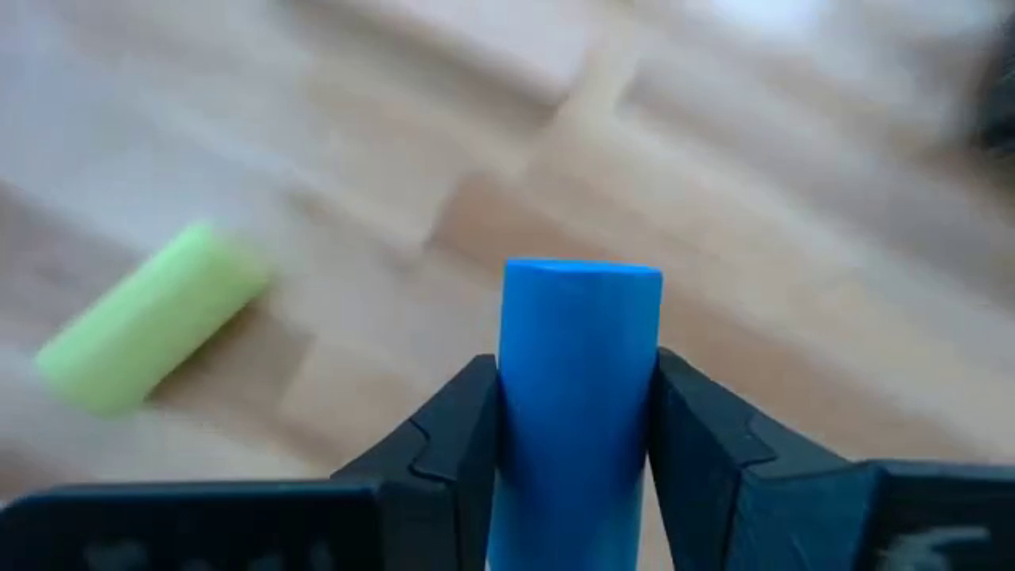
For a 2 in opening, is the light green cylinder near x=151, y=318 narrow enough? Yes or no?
Yes.
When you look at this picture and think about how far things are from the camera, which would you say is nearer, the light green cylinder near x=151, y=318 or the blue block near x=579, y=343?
The blue block.
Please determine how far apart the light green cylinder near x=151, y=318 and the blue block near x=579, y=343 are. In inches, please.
About 5.5 in.
